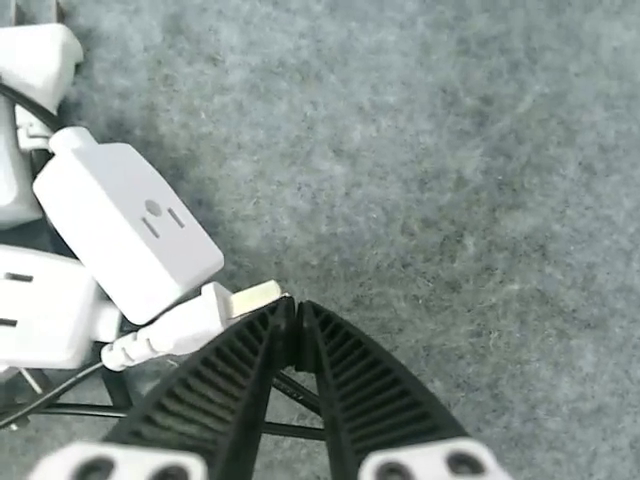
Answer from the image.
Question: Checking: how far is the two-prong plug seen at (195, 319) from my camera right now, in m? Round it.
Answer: 0.12

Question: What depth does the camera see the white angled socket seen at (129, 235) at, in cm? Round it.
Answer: 12

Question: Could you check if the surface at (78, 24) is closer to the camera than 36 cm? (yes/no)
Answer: yes

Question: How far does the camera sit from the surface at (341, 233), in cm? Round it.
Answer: 15

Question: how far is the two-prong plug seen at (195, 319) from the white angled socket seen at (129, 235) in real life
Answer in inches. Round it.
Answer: 1

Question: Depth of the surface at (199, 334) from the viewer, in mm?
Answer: 119

